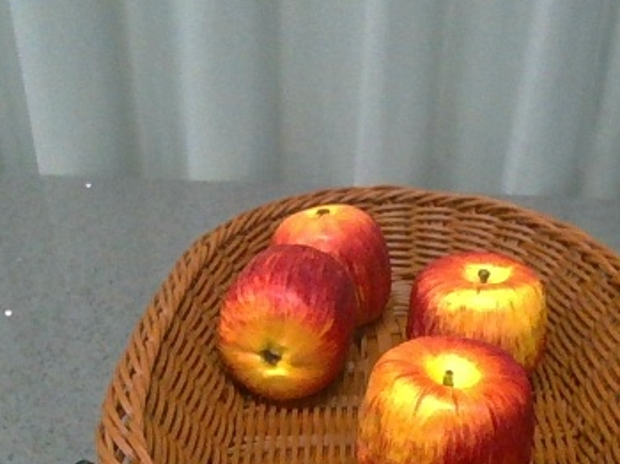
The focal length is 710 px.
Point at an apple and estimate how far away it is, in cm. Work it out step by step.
Position in the image: (447, 429)
Edge pixels: (358, 431), (532, 431)
Size in pixels = 532 - 358 = 174 px
True size: about 6.4 cm
Distance = focal length * true size / size in pixels = 710 * 6.4 / 174 = 26.1 cm
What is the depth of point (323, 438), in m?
0.331
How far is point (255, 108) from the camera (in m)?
0.673
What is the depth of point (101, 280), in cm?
49.4
